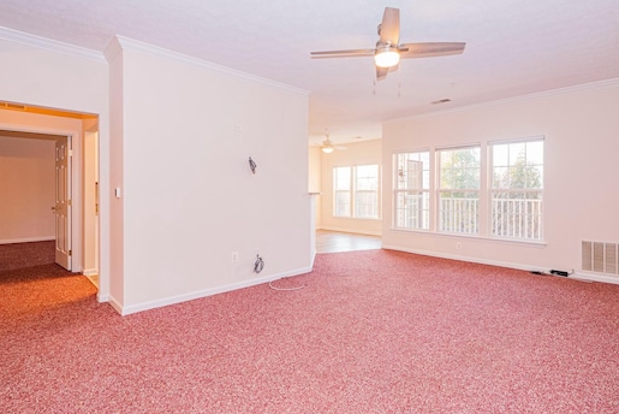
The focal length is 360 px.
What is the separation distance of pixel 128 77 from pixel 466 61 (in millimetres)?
3525

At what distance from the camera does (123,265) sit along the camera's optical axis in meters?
3.68

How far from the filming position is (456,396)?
214cm

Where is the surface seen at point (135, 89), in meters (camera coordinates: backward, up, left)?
(-3.64, 1.16, 1.70)

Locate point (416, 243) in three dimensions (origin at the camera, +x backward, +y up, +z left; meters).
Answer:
(-6.81, -0.69, -2.06)

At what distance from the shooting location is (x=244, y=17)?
2979 mm

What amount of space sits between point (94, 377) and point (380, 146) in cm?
816

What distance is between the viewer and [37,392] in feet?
7.74

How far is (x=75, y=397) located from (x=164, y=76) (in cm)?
289

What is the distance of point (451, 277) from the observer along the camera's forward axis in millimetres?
4922

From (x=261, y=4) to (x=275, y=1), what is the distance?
12cm

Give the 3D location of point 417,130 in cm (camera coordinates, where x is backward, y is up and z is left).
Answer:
(-666, 146, -207)

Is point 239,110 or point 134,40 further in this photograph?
point 239,110

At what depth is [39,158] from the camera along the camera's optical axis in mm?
8682

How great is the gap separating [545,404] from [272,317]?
2.27 meters

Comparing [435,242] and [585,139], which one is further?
[435,242]

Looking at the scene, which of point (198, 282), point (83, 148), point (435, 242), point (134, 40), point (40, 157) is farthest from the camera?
point (40, 157)

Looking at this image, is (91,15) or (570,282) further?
(570,282)

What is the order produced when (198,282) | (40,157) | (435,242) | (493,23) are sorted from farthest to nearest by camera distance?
(40,157) > (435,242) > (198,282) > (493,23)

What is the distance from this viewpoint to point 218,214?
170 inches

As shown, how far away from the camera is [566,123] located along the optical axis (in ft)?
15.5

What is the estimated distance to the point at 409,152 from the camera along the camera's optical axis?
687cm

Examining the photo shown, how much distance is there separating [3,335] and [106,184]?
1566 mm
